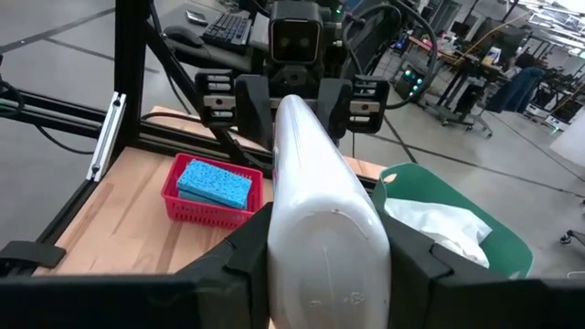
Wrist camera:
(1) Who is nearer to the camera, the surface at (481, 50) or the surface at (318, 240)?
A) the surface at (318, 240)
B) the surface at (481, 50)
Solution: A) the surface at (318, 240)
(2) Who is nearer to the camera, the surface at (494, 127) or the surface at (331, 294)?
A) the surface at (494, 127)
B) the surface at (331, 294)
Solution: B) the surface at (331, 294)
(3) Based on this photo, what's the distance between the surface at (318, 240) and the surface at (428, 126)?
A) 460 cm
B) 301 cm
Solution: A) 460 cm
(4) What's the camera's distance to the surface at (511, 60)?
A) 410 cm
B) 204 cm
Solution: A) 410 cm
(5) i need the depth for the surface at (423, 262)
A) 13 cm
B) 6 cm
C) 9 cm
D) 18 cm
Solution: B) 6 cm
(6) From the camera, how far is the surface at (428, 126)?
A) 606 cm
B) 421 cm
Solution: B) 421 cm
